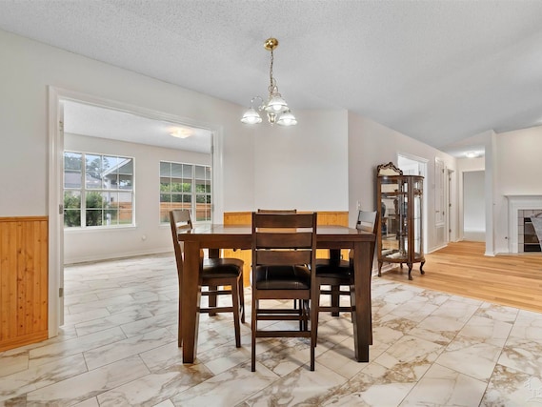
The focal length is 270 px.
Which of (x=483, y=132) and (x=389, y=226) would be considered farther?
(x=483, y=132)

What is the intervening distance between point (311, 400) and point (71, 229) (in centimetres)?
526

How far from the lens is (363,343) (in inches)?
70.8

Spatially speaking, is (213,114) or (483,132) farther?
(483,132)

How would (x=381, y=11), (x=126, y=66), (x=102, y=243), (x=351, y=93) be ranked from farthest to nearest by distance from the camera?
(x=102, y=243) → (x=351, y=93) → (x=126, y=66) → (x=381, y=11)

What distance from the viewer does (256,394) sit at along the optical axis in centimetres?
149

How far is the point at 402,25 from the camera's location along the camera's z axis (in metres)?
2.14

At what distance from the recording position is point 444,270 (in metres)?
4.28

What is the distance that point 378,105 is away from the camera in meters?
3.70

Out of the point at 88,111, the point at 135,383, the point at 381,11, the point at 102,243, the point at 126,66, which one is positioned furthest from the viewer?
the point at 102,243

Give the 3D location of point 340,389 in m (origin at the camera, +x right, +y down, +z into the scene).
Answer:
(0.39, 1.04, 1.53)

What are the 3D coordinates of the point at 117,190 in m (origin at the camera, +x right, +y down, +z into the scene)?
(-3.14, -0.27, 5.62)

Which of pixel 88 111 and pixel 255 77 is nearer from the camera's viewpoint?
pixel 255 77

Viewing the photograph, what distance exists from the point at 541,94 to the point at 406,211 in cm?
249

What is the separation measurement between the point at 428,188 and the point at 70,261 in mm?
6958

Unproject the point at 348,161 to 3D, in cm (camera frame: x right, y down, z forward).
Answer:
(107, -58, 376)

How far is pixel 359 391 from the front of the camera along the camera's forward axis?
1.51 metres

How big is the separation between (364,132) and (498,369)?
319 cm

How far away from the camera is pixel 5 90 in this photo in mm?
2074

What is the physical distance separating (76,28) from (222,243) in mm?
2000

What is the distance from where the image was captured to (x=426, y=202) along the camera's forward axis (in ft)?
18.0

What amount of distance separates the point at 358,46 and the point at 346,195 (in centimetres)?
188

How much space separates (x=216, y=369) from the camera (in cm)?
173
